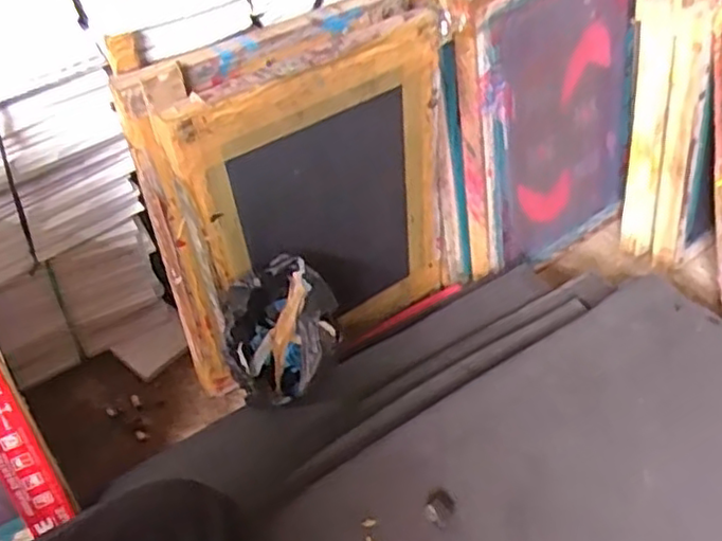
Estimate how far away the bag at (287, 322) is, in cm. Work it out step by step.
Opposite edges: (282, 254), (282, 406)
Real span: about 17.8 cm
Apparent span = 406 - 254 = 152 px
Focal length: about 700 px
Distance from the camera = focal length * real span / apparent span = 700 * 17.8 / 152 = 82.0 cm
